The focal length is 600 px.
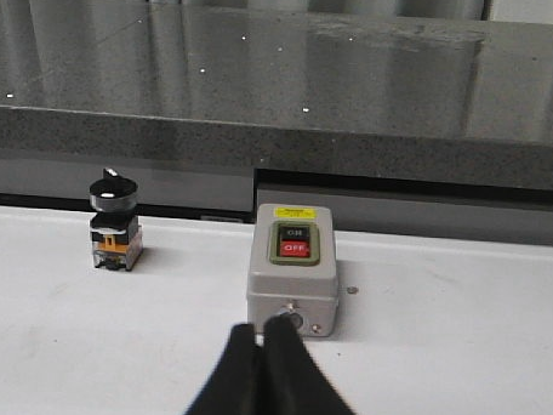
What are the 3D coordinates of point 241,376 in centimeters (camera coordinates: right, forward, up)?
(-0.5, 8.9, -2.5)

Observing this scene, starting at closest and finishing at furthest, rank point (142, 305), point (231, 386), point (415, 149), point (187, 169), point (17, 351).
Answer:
point (231, 386) < point (17, 351) < point (142, 305) < point (415, 149) < point (187, 169)

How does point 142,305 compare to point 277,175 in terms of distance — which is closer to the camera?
point 142,305

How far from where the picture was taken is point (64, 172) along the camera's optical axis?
1.760 ft

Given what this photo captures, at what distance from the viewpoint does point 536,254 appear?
1.707ft

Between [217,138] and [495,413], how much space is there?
286 mm

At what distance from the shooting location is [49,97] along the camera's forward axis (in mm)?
522

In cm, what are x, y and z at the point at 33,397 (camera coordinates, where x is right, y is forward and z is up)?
(-13.8, 33.9, -10.8)

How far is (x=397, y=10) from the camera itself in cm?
107.2

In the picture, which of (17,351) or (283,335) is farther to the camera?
(17,351)

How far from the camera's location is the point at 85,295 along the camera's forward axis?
42.7cm

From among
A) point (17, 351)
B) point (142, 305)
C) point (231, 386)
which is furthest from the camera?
point (142, 305)

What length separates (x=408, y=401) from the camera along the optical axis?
0.357 m

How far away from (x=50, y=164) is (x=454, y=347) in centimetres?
37.1

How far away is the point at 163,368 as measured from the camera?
0.368 m

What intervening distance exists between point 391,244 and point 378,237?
14mm

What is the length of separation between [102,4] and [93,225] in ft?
2.177

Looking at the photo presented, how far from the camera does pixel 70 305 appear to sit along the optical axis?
416 millimetres

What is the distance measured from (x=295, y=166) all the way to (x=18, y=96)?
252mm

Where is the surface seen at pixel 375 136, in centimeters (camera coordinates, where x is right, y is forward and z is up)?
(8.0, 48.6, 5.7)

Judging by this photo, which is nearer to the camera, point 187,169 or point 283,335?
point 283,335

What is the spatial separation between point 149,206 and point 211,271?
117 millimetres

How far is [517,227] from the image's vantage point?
53.1 cm
